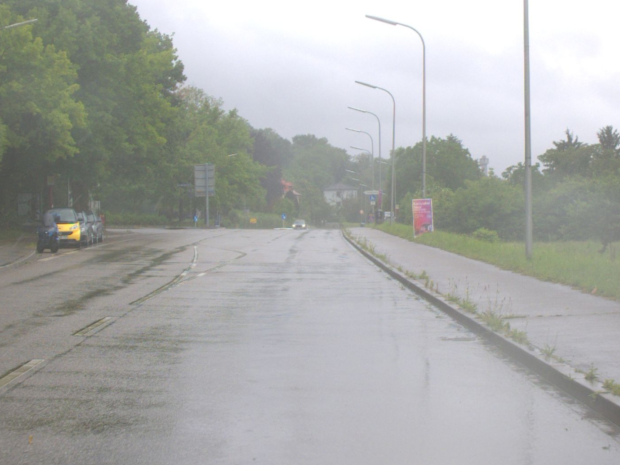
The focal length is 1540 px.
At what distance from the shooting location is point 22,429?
10.4 meters

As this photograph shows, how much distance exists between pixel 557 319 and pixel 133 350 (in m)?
5.54

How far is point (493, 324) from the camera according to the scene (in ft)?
61.0

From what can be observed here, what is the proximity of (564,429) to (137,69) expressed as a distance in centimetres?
6375

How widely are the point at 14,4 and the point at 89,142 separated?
23.1 ft

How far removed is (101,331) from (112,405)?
6747mm

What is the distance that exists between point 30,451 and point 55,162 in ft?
228

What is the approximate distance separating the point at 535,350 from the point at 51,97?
170 feet

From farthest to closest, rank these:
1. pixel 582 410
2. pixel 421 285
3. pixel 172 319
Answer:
pixel 421 285
pixel 172 319
pixel 582 410

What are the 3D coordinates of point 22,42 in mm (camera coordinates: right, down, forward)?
(-11711, -7669, 62556)

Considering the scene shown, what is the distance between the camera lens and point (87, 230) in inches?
2268

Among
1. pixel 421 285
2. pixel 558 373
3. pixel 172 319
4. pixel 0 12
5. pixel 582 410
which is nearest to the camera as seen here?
pixel 582 410

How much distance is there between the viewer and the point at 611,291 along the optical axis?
23.4 m

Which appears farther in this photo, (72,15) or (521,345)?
(72,15)

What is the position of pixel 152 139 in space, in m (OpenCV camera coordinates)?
(-7.89, -4.63, 77.26)

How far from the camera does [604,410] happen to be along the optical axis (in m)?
11.7

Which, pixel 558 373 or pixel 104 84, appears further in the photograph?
pixel 104 84

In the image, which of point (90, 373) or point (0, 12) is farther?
point (0, 12)

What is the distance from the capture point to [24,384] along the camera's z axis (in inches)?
513

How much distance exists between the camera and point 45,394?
12.4 metres

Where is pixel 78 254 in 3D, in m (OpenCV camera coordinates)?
(-8.65, 0.83, 57.43)

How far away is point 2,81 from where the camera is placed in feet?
206

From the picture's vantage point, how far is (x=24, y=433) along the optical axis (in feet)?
33.2
